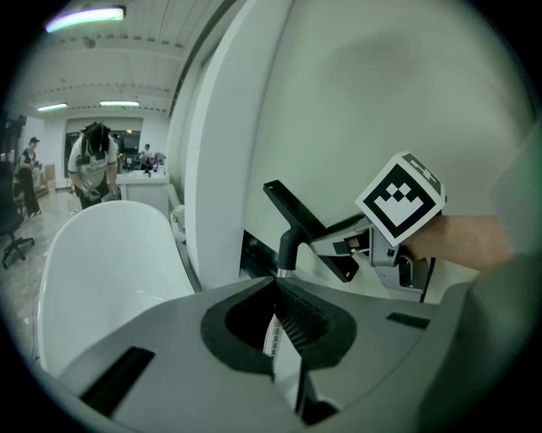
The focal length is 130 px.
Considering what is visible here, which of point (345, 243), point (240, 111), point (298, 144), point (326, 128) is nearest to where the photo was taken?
point (345, 243)

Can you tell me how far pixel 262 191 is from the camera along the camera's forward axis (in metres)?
0.392

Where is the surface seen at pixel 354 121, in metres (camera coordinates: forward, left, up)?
(0.193, -0.164, 0.186)

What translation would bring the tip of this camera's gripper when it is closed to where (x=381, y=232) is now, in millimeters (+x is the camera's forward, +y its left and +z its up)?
(1, -109, 35)

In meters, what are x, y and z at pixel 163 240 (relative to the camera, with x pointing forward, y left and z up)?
(0.555, 0.578, -0.137)

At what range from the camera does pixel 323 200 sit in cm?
26.0

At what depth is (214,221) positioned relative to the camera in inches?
16.80

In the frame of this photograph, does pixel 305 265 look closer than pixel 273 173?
Yes

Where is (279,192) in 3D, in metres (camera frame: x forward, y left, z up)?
(0.290, -0.019, 0.052)

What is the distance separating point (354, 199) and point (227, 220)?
15.97 inches

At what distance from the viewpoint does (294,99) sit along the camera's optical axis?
0.279 meters

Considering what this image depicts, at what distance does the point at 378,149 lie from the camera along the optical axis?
6.85 inches

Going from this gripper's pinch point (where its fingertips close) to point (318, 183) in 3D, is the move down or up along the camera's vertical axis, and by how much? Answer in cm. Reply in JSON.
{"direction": "up", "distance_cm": 12.1}

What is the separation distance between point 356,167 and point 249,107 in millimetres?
390

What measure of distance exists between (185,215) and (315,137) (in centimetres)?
54.8

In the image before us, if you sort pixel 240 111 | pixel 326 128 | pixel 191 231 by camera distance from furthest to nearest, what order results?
pixel 191 231 → pixel 240 111 → pixel 326 128

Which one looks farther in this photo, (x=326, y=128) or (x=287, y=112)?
(x=287, y=112)

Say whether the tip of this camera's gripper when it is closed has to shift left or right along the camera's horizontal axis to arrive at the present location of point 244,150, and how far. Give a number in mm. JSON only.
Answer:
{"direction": "left", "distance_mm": 102}

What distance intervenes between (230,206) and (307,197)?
0.928ft

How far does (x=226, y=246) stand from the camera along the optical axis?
0.495 m

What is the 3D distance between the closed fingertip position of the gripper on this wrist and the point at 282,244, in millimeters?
137

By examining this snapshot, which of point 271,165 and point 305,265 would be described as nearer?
point 305,265

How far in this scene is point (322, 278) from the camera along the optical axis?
0.260 meters

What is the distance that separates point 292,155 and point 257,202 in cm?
18.6

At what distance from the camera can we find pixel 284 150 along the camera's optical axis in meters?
0.323

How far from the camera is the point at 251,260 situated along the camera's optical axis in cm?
71.4

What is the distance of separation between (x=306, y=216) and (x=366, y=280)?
178 millimetres
